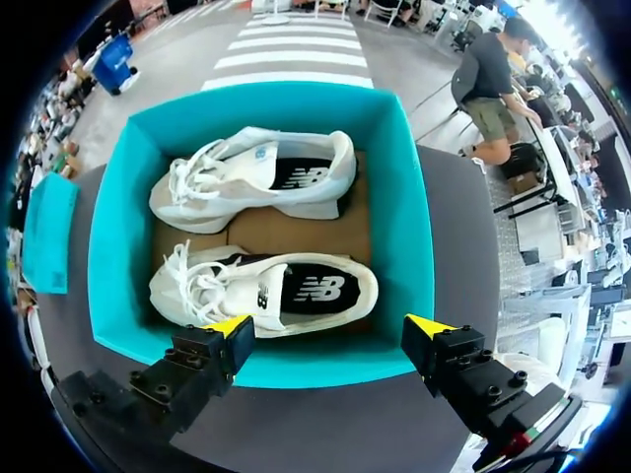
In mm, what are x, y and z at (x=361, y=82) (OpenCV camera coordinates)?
(268, -1352, 1356)

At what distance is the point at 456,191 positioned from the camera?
0.35m

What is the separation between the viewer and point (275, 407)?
0.793ft

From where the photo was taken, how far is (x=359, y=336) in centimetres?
26.4

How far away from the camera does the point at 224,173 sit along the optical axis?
20.2 centimetres

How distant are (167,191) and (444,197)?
449 mm

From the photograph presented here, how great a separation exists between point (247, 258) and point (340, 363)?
13.9 cm

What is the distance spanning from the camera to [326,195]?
0.740 feet

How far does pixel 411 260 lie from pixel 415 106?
1.81 m

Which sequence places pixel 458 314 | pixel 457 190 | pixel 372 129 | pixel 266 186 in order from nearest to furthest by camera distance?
pixel 266 186, pixel 372 129, pixel 458 314, pixel 457 190

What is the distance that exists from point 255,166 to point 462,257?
1.207ft

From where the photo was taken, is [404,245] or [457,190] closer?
[404,245]

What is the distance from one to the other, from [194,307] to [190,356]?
0.449 ft

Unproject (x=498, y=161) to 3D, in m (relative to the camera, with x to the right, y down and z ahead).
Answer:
(1.054, -0.508, 0.902)

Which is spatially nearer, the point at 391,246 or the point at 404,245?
the point at 404,245

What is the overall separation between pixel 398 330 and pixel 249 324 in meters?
0.17

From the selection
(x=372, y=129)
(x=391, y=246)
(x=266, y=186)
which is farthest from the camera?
(x=372, y=129)

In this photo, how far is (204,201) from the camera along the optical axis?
0.20 metres

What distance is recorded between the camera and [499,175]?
1.43 m

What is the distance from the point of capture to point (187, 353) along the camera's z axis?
6.1cm

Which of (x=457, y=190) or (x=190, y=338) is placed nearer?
(x=190, y=338)

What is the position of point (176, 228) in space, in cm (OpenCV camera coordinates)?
(-23.8, -2.2, 26.0)

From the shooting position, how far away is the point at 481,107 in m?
0.78
